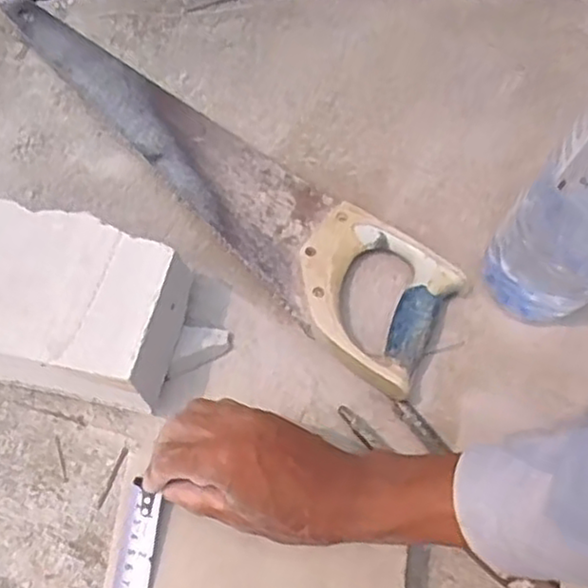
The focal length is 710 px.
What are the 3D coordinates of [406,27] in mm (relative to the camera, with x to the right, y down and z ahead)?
(107, -257, 713)

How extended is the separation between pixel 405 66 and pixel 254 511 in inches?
18.21

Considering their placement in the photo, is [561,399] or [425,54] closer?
[561,399]

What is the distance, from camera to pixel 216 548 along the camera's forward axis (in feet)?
1.521

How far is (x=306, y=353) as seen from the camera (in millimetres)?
597

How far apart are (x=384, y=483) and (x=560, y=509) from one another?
0.099 m

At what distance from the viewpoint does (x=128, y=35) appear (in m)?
0.702

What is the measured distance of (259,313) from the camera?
60.8cm

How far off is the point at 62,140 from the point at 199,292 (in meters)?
0.201

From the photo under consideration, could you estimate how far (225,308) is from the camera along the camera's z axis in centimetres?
60.9

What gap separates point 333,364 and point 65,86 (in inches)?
14.41

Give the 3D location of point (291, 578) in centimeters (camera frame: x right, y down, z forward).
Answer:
(-0.2, 18.7, 46.2)

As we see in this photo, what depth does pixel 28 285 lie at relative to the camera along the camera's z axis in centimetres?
52.1

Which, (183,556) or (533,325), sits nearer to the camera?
(183,556)

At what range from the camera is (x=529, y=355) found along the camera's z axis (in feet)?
1.991

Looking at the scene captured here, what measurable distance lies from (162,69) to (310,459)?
0.433 meters

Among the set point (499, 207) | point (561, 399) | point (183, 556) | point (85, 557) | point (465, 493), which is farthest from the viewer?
point (499, 207)

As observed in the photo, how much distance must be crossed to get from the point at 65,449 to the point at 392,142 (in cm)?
39.6

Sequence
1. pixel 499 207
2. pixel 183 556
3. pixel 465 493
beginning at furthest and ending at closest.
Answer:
1. pixel 499 207
2. pixel 183 556
3. pixel 465 493

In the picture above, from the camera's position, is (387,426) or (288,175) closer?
(387,426)

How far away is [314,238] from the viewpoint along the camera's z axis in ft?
2.000

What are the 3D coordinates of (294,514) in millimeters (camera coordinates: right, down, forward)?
(0, 130, 414)

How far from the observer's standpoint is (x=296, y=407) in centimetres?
58.1
